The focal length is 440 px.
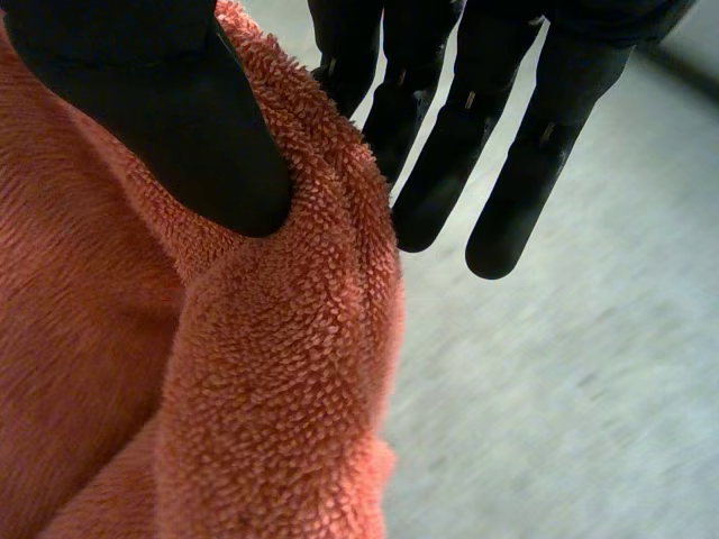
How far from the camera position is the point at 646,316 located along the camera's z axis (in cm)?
71.9

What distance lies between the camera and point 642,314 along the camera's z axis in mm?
718

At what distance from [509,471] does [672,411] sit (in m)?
0.288

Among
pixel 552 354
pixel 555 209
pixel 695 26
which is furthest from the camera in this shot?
pixel 695 26

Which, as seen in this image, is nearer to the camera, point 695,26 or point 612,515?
point 612,515

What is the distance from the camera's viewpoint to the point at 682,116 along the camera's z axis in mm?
1081

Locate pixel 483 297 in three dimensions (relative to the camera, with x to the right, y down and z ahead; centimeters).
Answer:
(19.3, 4.7, 66.8)

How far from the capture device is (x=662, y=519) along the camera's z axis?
0.549m

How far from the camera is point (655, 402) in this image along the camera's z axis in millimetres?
636

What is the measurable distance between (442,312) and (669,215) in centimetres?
57.5

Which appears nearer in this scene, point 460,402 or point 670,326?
point 460,402

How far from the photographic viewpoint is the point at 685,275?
789 millimetres

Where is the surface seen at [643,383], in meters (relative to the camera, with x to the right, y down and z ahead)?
(0.425, 0.174, 0.649)

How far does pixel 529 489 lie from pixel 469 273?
0.999 ft

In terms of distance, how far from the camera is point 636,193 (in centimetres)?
88.3

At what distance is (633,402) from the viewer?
0.627 m

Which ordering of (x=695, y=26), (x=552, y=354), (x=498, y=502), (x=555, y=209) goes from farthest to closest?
1. (x=695, y=26)
2. (x=555, y=209)
3. (x=552, y=354)
4. (x=498, y=502)

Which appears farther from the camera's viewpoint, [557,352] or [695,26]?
[695,26]

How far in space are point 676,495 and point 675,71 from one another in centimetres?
112.9

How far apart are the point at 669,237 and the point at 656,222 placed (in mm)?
36

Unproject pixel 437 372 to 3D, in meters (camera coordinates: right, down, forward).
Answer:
(0.109, 0.141, 0.587)

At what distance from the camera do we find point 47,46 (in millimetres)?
58

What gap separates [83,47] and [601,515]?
0.672 meters
